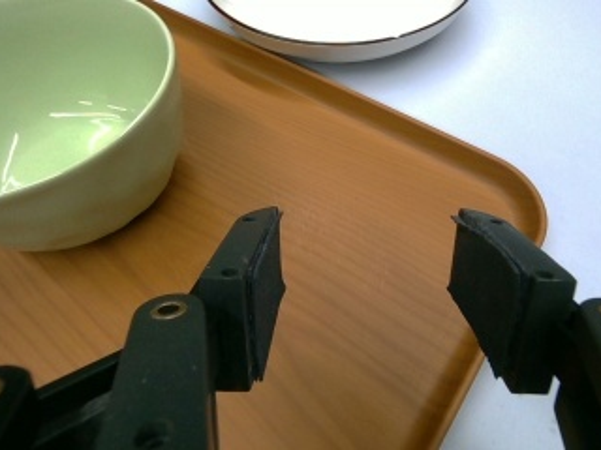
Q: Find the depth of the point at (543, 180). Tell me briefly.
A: The depth of the point at (543, 180) is 7.7in.
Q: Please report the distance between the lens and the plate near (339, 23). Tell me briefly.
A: The camera sees the plate near (339, 23) at a depth of 10.5in.
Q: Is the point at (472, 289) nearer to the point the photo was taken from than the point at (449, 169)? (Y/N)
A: Y.
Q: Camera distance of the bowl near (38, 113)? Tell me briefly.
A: The bowl near (38, 113) appears at a camera distance of 8.6in.
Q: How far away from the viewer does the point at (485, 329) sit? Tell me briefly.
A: The point at (485, 329) appears at a camera distance of 3.4in.
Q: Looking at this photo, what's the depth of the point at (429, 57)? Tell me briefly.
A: From the viewpoint of this photo, the point at (429, 57) is 9.8in away.
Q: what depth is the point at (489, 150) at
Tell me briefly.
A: The point at (489, 150) lies at roughly 8.2in from the camera.
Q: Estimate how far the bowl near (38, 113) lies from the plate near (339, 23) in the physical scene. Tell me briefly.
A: From the plate near (339, 23) to the bowl near (38, 113) it is 7.2in.
